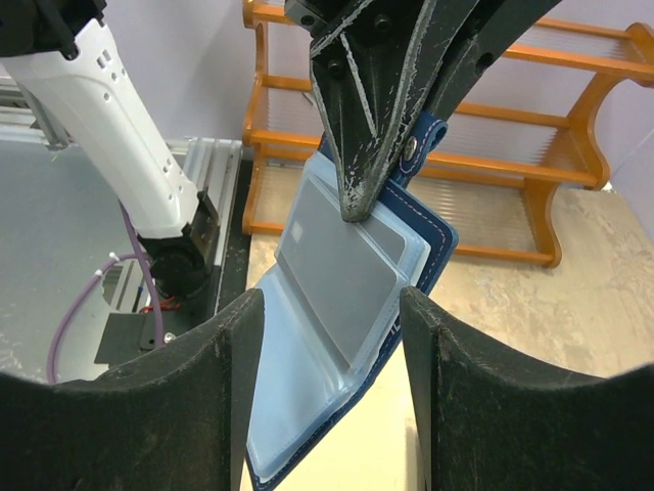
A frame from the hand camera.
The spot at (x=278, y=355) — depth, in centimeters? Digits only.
19.8
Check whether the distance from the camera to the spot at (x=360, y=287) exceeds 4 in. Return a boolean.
true
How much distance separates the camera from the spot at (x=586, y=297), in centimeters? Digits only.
62.1
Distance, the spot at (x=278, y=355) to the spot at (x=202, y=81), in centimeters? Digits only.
56.1
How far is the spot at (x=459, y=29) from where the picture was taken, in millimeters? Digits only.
150
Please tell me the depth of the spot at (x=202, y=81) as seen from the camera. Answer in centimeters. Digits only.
62.5
